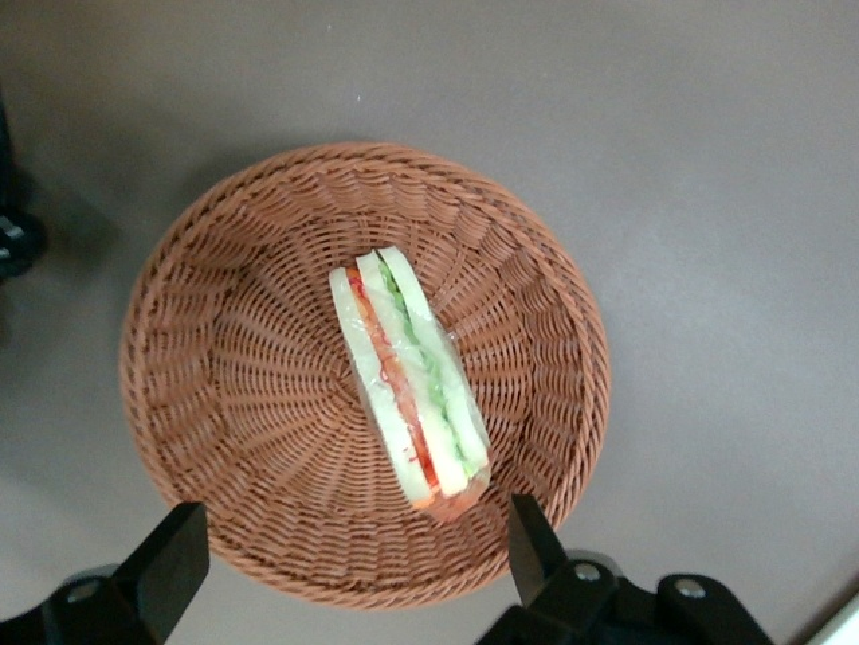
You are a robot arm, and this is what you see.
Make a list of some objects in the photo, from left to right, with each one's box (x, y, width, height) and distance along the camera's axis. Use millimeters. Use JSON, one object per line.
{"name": "brown wicker basket", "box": [121, 144, 488, 465], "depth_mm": 354}
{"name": "wrapped sandwich", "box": [329, 247, 162, 274], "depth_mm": 252}

